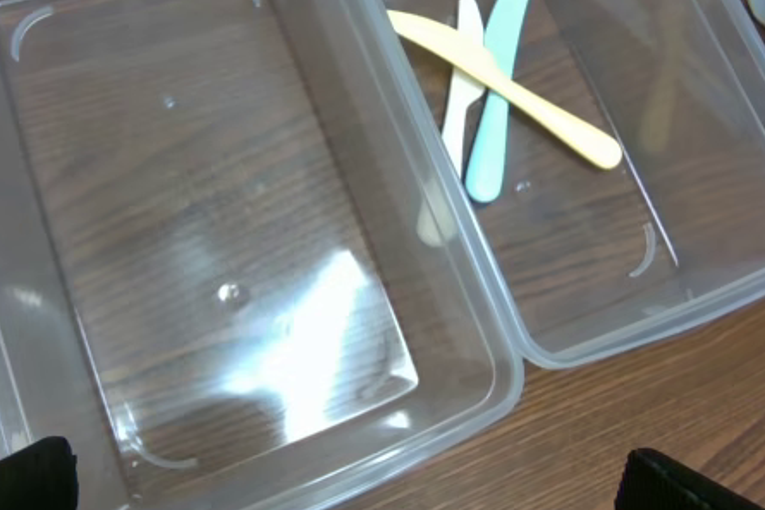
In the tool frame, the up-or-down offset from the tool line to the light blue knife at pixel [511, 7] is 0.07 m up.
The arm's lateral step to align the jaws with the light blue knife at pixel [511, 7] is 0.10 m to the right.
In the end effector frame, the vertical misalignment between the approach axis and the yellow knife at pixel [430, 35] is 0.05 m up.
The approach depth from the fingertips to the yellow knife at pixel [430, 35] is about 0.30 m.
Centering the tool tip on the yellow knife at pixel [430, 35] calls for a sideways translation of 0.05 m to the right.
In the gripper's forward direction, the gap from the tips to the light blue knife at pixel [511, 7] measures 0.33 m.
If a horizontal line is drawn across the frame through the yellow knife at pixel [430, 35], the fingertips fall below it.
